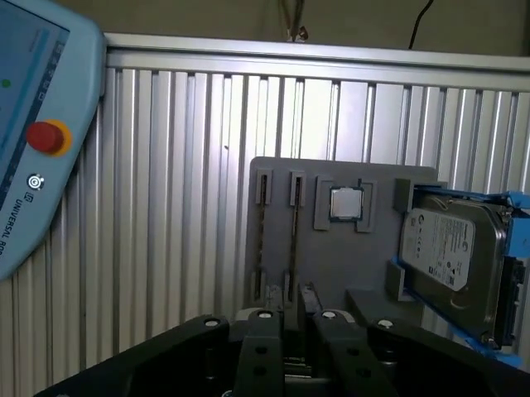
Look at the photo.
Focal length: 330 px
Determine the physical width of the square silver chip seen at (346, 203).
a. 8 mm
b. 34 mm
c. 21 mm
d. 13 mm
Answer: b
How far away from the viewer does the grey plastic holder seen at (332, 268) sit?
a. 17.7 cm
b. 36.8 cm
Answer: b
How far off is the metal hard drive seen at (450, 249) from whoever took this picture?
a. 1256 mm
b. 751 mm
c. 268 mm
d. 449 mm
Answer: c
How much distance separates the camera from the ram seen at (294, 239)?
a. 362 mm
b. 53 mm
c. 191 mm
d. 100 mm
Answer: a
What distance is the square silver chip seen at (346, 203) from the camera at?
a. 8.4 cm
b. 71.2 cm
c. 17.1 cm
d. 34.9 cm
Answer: d
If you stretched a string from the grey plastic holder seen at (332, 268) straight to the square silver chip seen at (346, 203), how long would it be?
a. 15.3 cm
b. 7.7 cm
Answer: b
